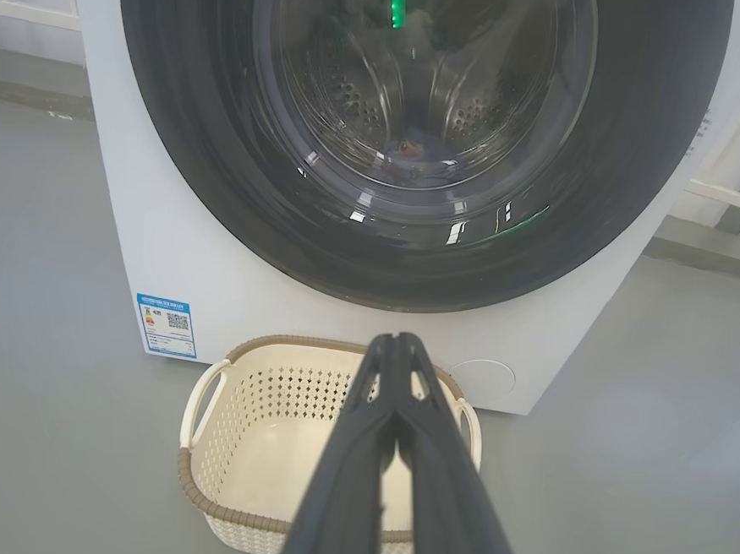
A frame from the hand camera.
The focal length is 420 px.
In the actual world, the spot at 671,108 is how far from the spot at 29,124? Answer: It comes to 117 centimeters.
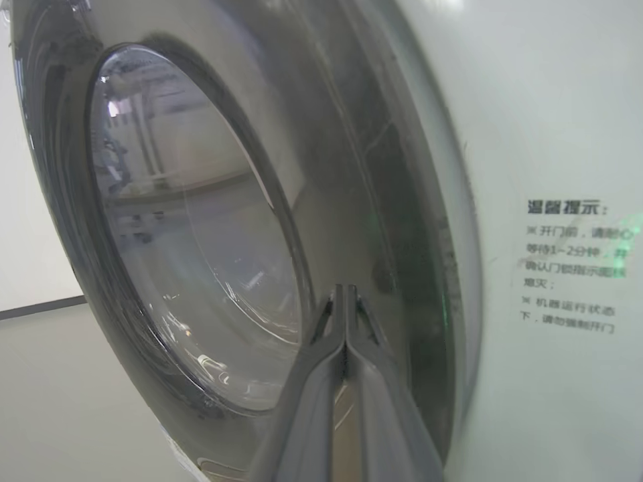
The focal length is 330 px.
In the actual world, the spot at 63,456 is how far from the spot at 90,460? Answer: It comes to 7 centimeters.
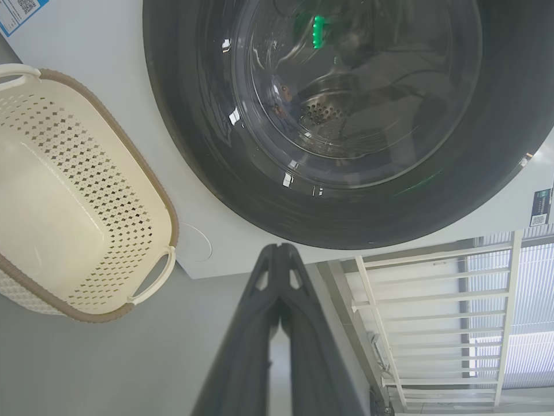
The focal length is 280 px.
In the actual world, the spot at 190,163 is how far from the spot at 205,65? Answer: It comes to 13 centimeters.
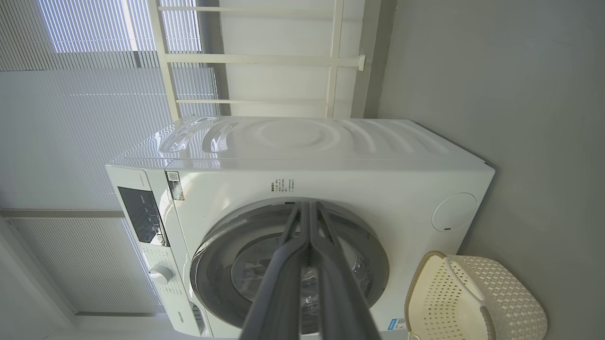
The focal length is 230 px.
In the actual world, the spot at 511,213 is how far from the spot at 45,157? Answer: It comes to 203 centimeters.
